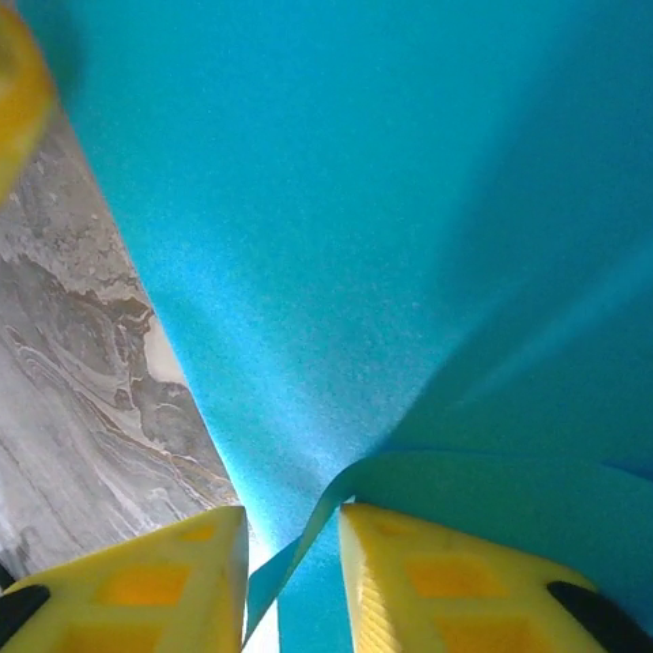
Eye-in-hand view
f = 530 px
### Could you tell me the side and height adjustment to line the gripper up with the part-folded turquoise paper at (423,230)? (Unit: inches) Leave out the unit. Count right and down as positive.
0.5, -2.2

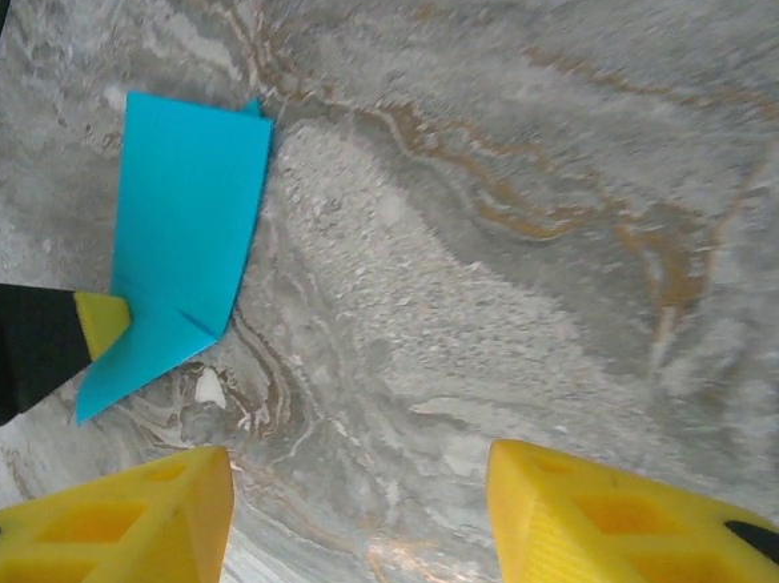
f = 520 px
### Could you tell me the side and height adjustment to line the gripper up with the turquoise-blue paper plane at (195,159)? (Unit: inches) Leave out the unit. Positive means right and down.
-3.1, -0.5

